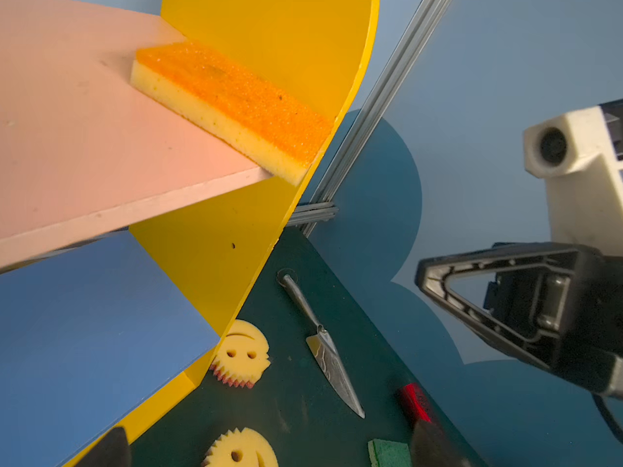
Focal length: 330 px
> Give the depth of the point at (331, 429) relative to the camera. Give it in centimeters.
It's 54.9 cm away.
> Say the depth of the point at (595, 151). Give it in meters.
I'd estimate 0.195 m.
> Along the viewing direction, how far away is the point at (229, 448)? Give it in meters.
It's about 0.413 m away.
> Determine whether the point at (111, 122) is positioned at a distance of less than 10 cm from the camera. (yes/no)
no
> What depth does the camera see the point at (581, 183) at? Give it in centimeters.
I'd say 20.6 cm.
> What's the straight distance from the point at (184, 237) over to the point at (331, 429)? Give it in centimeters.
~39.2 cm
